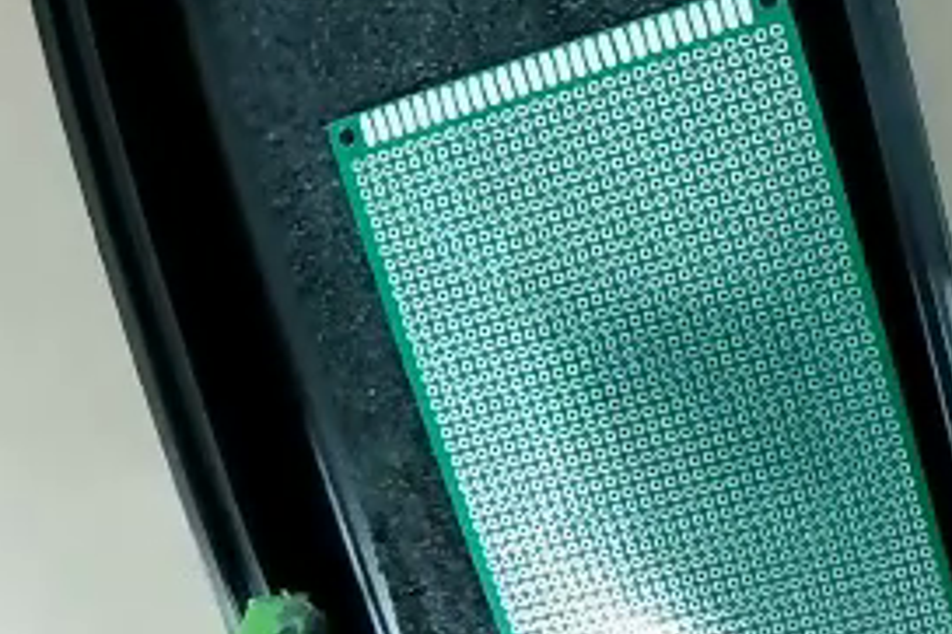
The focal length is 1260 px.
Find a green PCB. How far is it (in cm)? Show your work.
Pixel: (649, 369)
Opposite edges: (437, 456), (875, 320)
Size in pixels = sqrt((875 - 437)**2 + (456 - 320)**2) = 459 px
Actual size ~ 8.0 cm
Distance = focal length * actual size / size in pixels = 1260 * 8.0 / 459 = 22.0 cm
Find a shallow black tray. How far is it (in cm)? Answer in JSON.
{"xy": [138, 222], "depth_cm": 20.4}
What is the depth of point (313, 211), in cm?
21.4
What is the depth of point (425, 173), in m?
0.21
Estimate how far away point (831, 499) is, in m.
0.21
